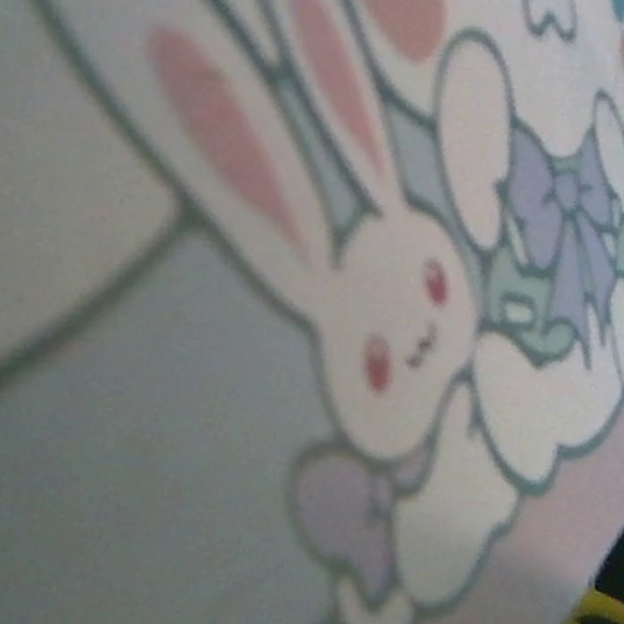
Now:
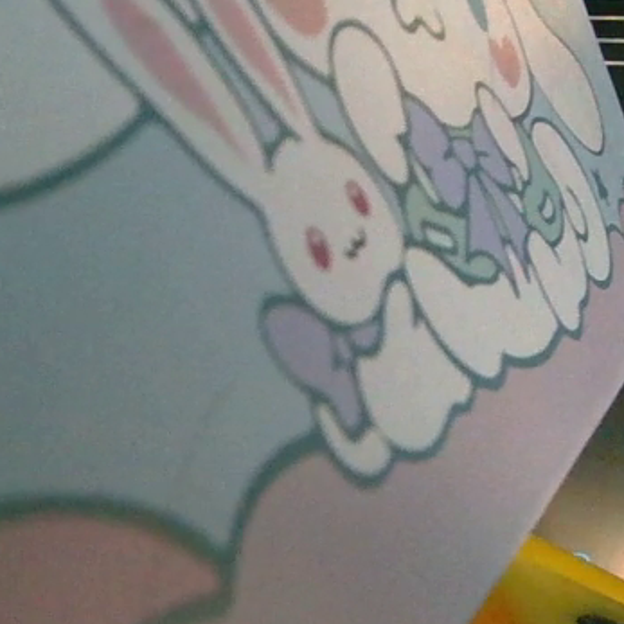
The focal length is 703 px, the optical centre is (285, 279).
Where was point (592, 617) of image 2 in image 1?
on the gripper
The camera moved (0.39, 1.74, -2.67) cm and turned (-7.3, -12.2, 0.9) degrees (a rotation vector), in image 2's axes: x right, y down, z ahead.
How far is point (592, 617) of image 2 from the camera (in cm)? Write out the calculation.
Same point in image 1: it moves with the camera, so can't triangulate
Depth by eye ≈ 6.2 cm
